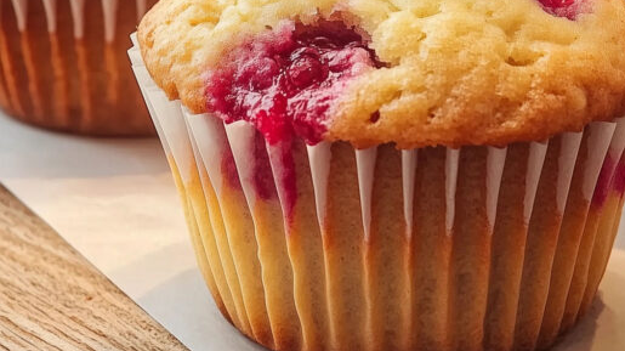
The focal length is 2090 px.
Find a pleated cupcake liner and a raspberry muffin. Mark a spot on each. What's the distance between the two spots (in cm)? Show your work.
Pleated cupcake liner: at (403, 236), depth ≈ 26.6 cm
Raspberry muffin: at (402, 128), depth ≈ 25.8 cm
Gap in the image plane ≈ 1.4 cm
Depth gap = 26.6 - 25.8 = 0.8 cm
Distance = √(gap in the image plane² + depth gap²) = √(1.4² + 0.8²) = 1.6 cm
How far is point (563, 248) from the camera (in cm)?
27.3
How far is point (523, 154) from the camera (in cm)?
26.4
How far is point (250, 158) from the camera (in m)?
0.27
